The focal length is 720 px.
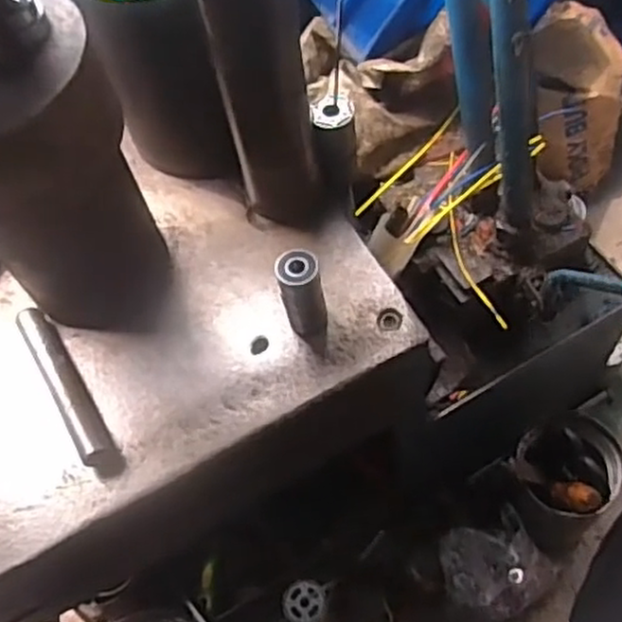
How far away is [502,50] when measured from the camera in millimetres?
526

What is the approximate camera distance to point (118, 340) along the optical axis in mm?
583

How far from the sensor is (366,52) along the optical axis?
0.80m

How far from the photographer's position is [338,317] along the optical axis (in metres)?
0.57

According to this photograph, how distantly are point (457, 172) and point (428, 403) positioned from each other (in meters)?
0.23

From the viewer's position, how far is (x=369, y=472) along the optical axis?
88.7 centimetres

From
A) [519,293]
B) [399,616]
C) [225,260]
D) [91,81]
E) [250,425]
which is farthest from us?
[399,616]

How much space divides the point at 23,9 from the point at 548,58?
2.627ft

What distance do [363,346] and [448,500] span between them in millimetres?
413

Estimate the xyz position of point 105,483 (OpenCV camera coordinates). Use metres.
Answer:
(-0.144, 0.122, 0.524)

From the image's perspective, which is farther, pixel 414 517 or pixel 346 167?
pixel 414 517

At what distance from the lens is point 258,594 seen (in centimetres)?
88.0

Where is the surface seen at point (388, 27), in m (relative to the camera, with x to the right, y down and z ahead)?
(0.085, -0.304, 0.776)

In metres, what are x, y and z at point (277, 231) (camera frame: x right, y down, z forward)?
(-0.027, -0.068, 0.624)

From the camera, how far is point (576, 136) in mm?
1056

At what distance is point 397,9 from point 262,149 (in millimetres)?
300

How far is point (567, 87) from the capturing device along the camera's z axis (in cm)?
103.5

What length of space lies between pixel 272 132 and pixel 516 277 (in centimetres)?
28.5

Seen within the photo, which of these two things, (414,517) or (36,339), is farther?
(414,517)

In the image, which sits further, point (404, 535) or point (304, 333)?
point (404, 535)

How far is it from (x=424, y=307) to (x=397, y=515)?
0.29 meters

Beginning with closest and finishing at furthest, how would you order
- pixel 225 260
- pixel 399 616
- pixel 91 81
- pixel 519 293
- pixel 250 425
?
pixel 91 81 → pixel 250 425 → pixel 225 260 → pixel 519 293 → pixel 399 616

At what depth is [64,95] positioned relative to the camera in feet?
1.37
